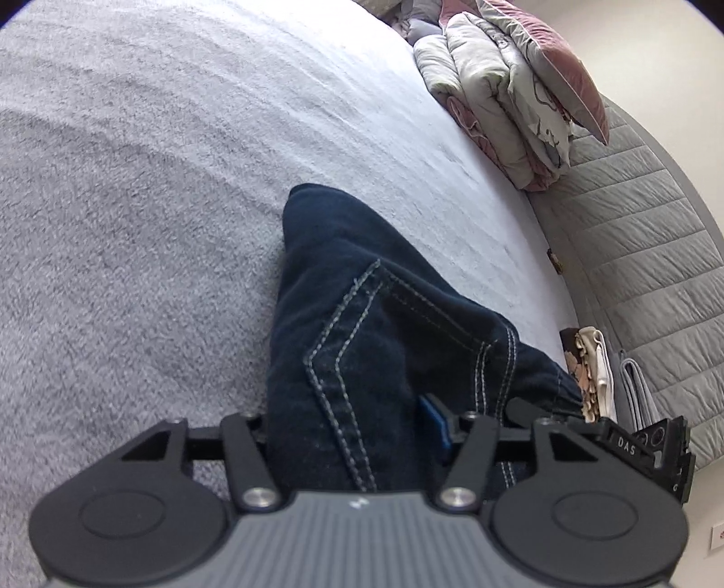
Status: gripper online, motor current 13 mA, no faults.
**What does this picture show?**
It shows a gripper close to a crumpled dark denim item on a light grey bed, with a pile of bedding in the background.

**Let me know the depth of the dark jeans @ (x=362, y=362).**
0.129 m.

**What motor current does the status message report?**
The reported motor current is 13 mA.

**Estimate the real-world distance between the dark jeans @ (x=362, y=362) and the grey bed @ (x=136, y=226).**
0.118 m.

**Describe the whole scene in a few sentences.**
A robot gripper is positioned over a bed with a light grey cover, and a crumpled dark blue piece of denim with pale stitching lies in front of it. Folded bedding and a pink pillow are piled further along the bed. A quilted grey panel, some folded cloths and a pale wall are visible on the right.

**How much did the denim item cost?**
The photo can't tell us what it cost.

